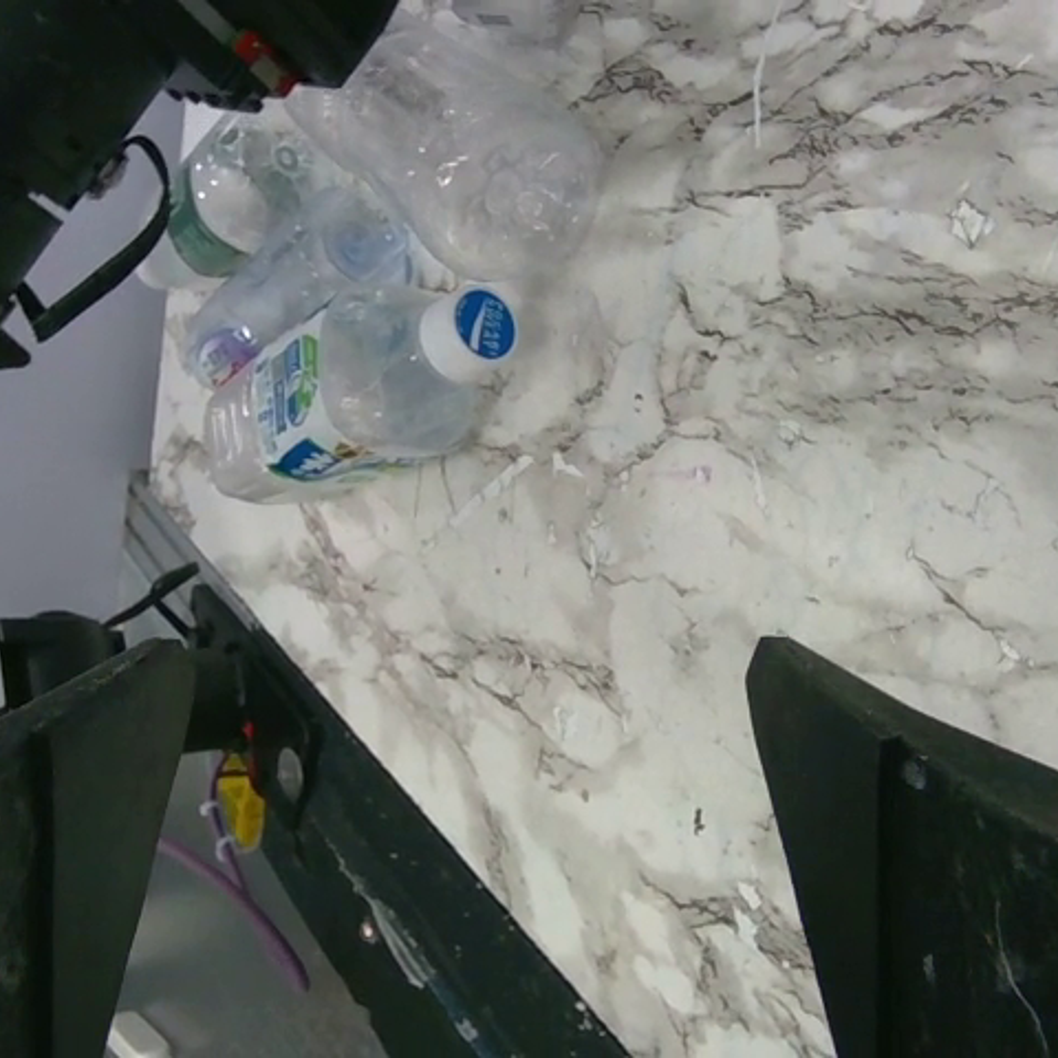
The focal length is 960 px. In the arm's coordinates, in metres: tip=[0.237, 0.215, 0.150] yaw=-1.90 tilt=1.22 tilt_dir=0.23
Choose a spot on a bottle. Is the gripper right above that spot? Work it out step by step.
Bottle: pixel (353, 402)
Going straight down, the gripper lands at: (947, 622)
Gap right in the image ≈ -0.189 m
Gap up in the image ≈ 0.076 m
Image right, in the arm's axes = (cos(yaw), sin(yaw)) = (cos(-1.90), sin(-1.90)) = (-0.323, -0.946)
Image up, in the arm's axes = (-sin(yaw), cos(yaw)) = (0.946, -0.323)
Move = gap right * image right + gap up * image up = -0.189 * (-0.323, -0.946) + 0.076 * (0.946, -0.323) = (0.133, 0.154) m
Goal = tip + move = (0.237, 0.215) + (0.133, 0.154) = (0.370, 0.369) m
Length of the move = sqrt(0.133^2 + 0.154^2) = 0.203 m
Lined up (within 0.02 m)? 0.203 >= 0.02, so no
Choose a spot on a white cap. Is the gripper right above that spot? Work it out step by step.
White cap: pixel (470, 320)
Going straight down, the gripper lands at: (947, 622)
Gap right in the image ≈ -0.141 m
Gap up in the image ≈ 0.099 m
Image right, in the arm's axes = (cos(yaw), sin(yaw)) = (cos(-1.90), sin(-1.90)) = (-0.323, -0.946)
Image up, in the arm's axes = (-sin(yaw), cos(yaw)) = (0.946, -0.323)
Move = gap right * image right + gap up * image up = -0.141 * (-0.323, -0.946) + 0.099 * (0.946, -0.323) = (0.139, 0.101) m
Goal = tip + move = (0.237, 0.215) + (0.139, 0.101) = (0.376, 0.316) m
Length of the move = sqrt(0.139^2 + 0.101^2) = 0.172 m
Lined up (within 0.02 m)? 0.172 >= 0.02, so no
